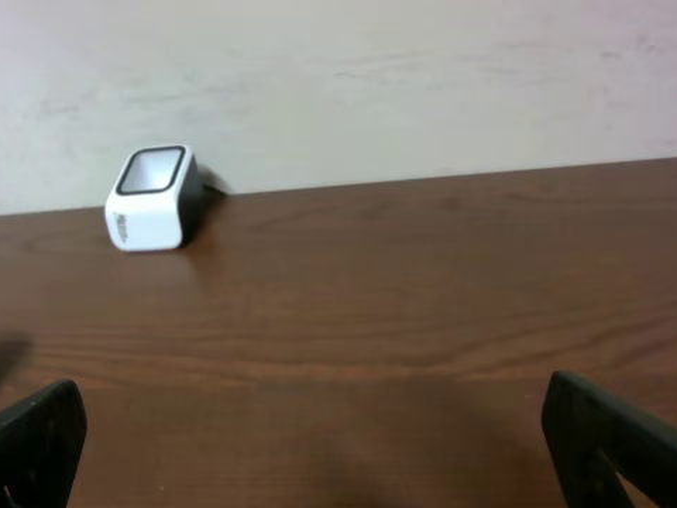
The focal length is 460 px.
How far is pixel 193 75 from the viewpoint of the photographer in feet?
1.770

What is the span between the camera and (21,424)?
0.241ft

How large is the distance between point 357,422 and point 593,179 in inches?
16.60

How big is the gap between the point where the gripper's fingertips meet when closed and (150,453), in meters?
0.236

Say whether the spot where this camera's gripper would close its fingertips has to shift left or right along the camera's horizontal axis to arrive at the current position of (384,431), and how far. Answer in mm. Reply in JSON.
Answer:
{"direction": "right", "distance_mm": 34}

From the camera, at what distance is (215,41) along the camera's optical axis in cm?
51.9

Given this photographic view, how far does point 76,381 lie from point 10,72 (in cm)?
44.2

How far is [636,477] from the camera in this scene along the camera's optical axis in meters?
0.073

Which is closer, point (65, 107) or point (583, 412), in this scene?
point (583, 412)

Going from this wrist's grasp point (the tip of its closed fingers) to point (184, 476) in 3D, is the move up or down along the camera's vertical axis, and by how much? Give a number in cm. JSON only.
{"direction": "down", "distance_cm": 9.8}

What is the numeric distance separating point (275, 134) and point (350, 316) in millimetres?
297

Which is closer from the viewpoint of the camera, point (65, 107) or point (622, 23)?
point (622, 23)

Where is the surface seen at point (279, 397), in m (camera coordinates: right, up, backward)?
(-0.040, -0.098, -0.311)

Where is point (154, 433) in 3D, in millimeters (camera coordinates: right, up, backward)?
(-122, -119, -293)

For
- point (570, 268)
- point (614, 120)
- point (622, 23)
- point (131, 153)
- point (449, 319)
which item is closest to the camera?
point (449, 319)

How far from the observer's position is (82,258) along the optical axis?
0.507m

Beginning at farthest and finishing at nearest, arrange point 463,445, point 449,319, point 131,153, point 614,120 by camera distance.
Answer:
point 131,153 > point 614,120 > point 449,319 > point 463,445

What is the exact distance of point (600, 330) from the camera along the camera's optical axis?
33.7 cm

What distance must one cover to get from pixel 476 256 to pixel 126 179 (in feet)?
1.275

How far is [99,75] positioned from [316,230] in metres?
0.336

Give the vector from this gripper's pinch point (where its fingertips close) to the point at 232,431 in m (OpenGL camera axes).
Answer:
(-0.062, -0.079, -0.196)

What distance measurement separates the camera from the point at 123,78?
54.4 centimetres

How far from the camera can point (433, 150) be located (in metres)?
0.577

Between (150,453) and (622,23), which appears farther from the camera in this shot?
(622,23)

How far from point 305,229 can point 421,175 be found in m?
0.180

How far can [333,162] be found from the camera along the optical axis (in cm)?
59.1

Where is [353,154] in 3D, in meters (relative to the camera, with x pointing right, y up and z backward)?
(0.018, 0.126, -0.584)
